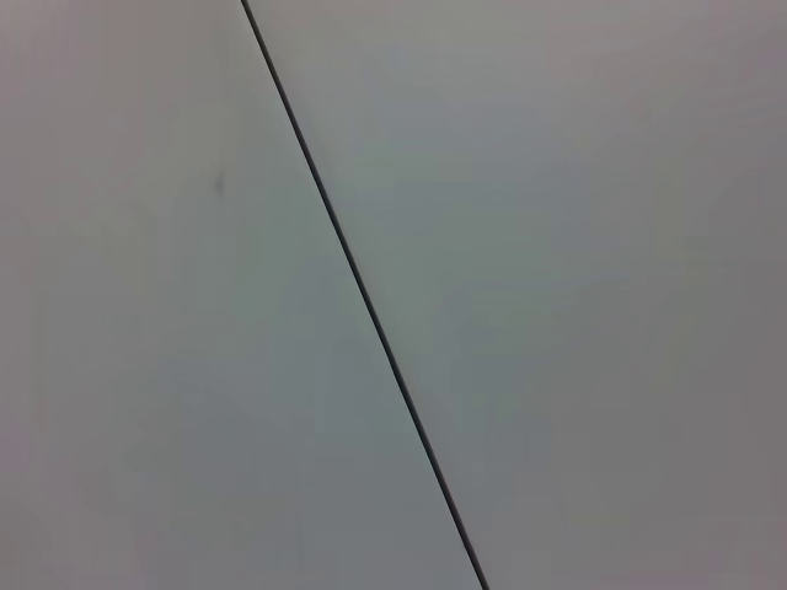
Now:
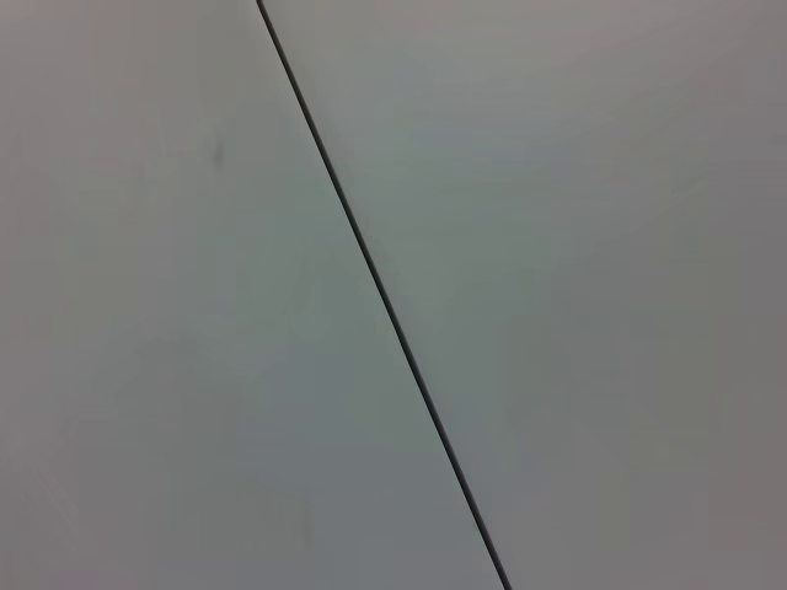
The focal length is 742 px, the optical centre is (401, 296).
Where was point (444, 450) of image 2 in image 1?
[428, 460]
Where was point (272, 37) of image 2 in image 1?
[265, 57]
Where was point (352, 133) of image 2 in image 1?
[341, 151]
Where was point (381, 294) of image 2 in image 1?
[369, 308]
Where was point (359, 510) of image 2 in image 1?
[345, 518]
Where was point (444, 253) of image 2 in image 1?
[430, 269]
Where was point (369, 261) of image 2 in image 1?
[357, 275]
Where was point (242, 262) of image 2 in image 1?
[234, 276]
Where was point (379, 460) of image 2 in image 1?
[365, 469]
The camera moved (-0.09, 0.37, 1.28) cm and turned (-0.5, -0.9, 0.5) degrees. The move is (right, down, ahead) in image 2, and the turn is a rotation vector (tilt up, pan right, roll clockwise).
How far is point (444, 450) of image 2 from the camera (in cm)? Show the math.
Same point in image 1: (428, 460)
Lens distortion: small
Corrected for the turn = (428, 460) rotated by (0.5, 0.9, -0.5) degrees = (441, 453)
Shift in x = 441 - 444 = -3 px, too small to triangulate
Estimated depth ≈ 36.5 cm
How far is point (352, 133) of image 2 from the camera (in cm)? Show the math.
Same point in image 1: (341, 151)
Lens distortion: small
Corrected for the turn = (341, 151) rotated by (0.5, 0.9, -0.5) degrees = (351, 145)
Shift in y = 145 - 133 = 12 px
Pixels from centre = 145 - 296 = -151 px
Depth = (focal length · move down - pixels from centre · move ahead) / shift = (742 · 0.37 - (-151) · 1.28) / 12 = (274.54 - (-193.28)) / 12 = 467.82 / 12 = 39.0 cm
